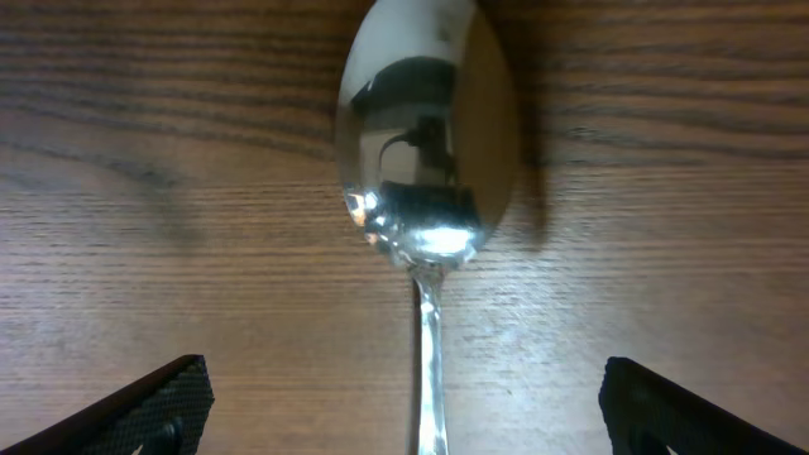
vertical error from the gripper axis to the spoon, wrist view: Up by 5 cm.
